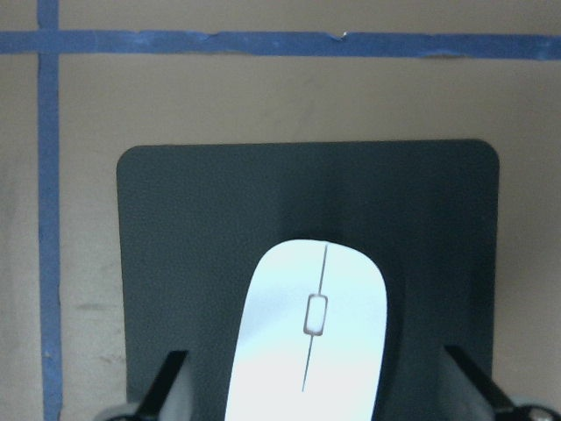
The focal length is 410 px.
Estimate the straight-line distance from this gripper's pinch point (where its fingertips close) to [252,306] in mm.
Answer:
31

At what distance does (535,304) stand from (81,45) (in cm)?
22.9

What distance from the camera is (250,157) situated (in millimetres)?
179

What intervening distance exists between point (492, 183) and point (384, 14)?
8.5cm

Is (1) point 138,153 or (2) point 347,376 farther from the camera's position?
(1) point 138,153

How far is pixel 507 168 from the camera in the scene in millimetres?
172

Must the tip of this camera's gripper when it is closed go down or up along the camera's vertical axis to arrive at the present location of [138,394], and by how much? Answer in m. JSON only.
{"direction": "down", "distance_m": 0.029}

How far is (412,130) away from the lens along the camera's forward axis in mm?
174

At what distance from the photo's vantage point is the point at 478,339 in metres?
0.18

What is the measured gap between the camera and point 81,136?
18.4 cm

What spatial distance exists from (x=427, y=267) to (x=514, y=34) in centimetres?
10.4

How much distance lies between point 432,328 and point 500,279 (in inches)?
1.41

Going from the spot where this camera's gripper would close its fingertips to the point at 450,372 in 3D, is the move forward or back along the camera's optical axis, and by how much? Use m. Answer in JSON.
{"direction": "back", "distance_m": 0.025}

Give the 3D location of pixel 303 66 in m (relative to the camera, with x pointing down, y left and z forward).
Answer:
(-0.062, -0.009, 0.175)

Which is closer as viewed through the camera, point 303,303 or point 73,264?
point 303,303

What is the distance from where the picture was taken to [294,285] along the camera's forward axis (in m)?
0.16

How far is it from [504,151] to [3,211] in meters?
0.23

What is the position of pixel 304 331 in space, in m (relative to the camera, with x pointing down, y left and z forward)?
(0.048, -0.009, 0.160)

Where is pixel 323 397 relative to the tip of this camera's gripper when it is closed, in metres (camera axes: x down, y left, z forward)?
(0.017, -0.004, 0.001)

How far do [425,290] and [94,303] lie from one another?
15.1 centimetres

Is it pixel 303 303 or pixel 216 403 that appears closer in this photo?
pixel 303 303

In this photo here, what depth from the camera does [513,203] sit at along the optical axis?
0.568 feet

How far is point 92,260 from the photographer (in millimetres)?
188

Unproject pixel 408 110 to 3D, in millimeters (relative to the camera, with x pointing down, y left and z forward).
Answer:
(-43, -53, 173)

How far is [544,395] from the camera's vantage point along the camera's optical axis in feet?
0.59
